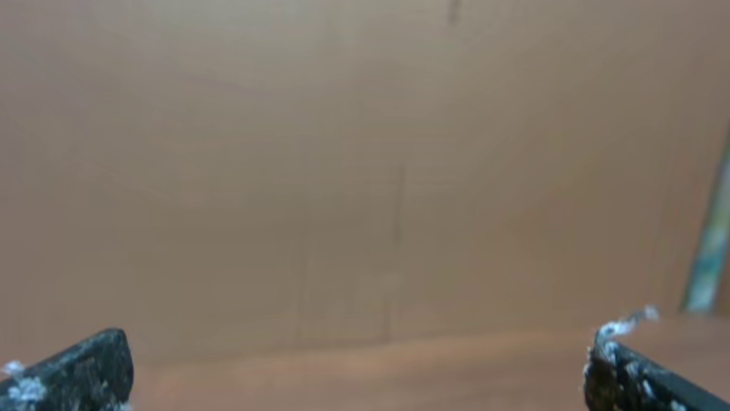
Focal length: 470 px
The camera sees the point at [281, 29] at a depth of 0.606 meters.
In this photo, of the point at [102, 321] and the point at [637, 65], the more distant one is the point at [637, 65].
Looking through the camera, the point at [281, 238] is about 0.673 meters away.
Of the two, the point at [395, 194] and the point at [353, 405], the one nearest the camera is the point at [353, 405].
The camera is separated from the point at [231, 387] by 0.621 meters.
A straight line from the point at [102, 321] to the point at [281, 238] would be 0.258 meters long.
